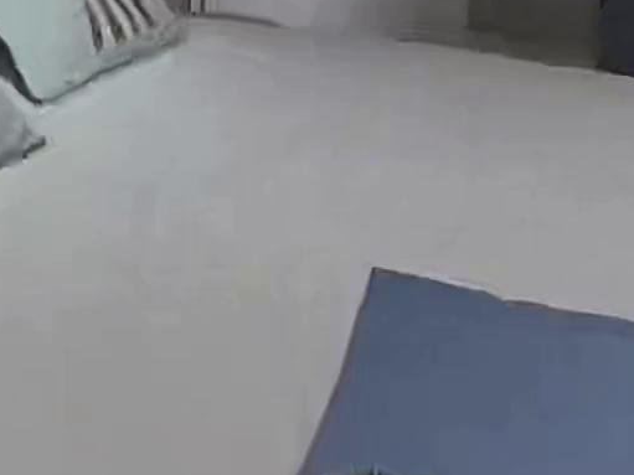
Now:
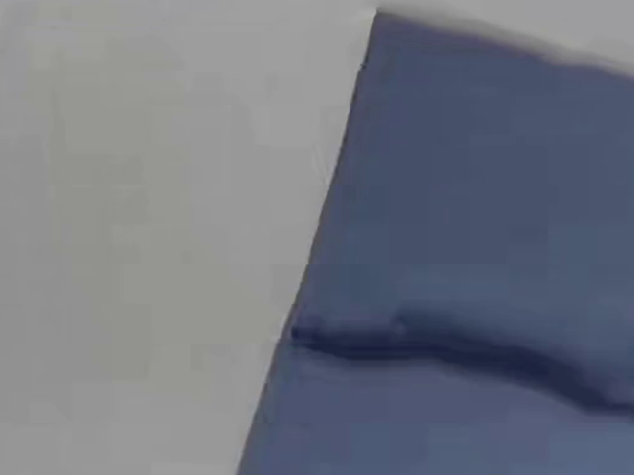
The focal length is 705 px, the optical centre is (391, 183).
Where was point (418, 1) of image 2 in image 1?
[406, 261]
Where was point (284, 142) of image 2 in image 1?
[309, 352]
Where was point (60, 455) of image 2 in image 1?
out of view
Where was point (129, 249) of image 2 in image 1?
[212, 408]
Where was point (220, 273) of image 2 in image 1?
[269, 425]
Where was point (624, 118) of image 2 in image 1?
[540, 340]
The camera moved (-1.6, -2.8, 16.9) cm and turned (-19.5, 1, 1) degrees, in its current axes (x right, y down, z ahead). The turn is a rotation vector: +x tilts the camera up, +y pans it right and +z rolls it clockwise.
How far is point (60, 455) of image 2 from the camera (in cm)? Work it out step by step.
Match in image 1: out of view, so can't triangulate
Depth by eye: about 18.3 cm
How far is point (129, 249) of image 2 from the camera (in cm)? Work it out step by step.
Match in image 1: (212, 408)
Lens distortion: too large to triangulate
Depth by eye: about 24.2 cm
